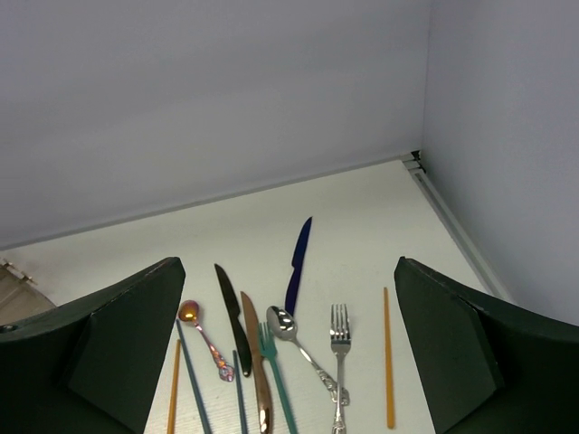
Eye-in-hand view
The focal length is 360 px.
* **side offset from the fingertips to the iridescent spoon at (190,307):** 149 mm left
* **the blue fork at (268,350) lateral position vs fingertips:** 25 mm left
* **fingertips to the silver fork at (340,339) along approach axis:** 105 mm
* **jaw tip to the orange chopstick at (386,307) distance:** 391 mm
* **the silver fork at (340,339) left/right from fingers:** 71 mm right
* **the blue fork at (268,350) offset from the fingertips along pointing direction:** 97 mm
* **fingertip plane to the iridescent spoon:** 169 mm
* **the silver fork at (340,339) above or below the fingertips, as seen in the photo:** below
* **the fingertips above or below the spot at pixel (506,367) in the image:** above
